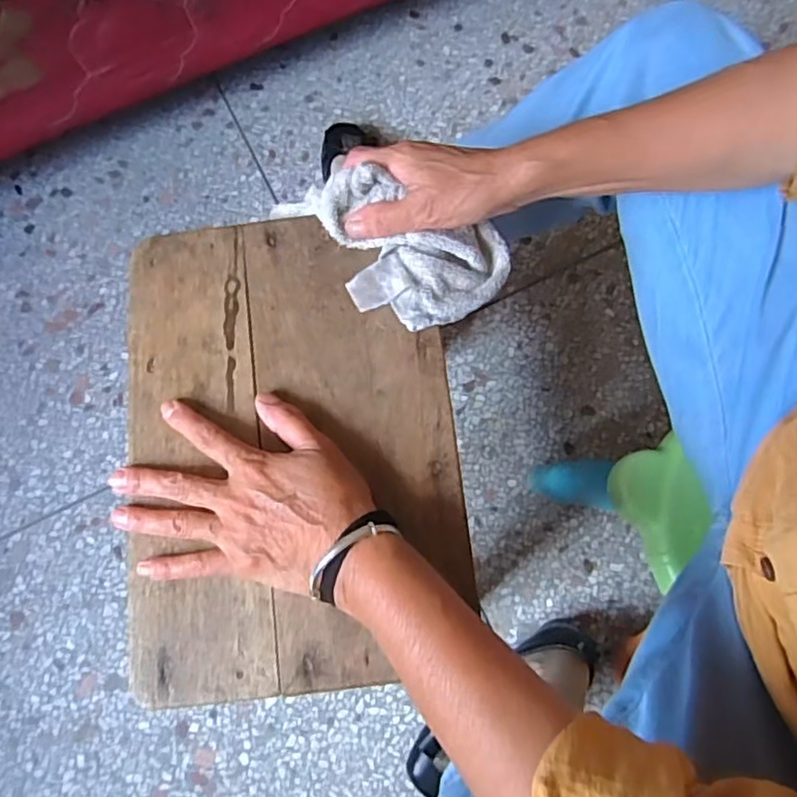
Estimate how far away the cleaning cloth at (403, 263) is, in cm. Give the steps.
Edge pixels: (280, 203), (482, 307)
Actual size ≈ 15.5 cm
Size in the image = sqrt((482 - 280)^2 + (307 - 203)^2) = 227 px
Focal length ≈ 630 px
Depth = focal length * actual size / size in the image = 630 * 15.5 / 227 = 43.0 cm
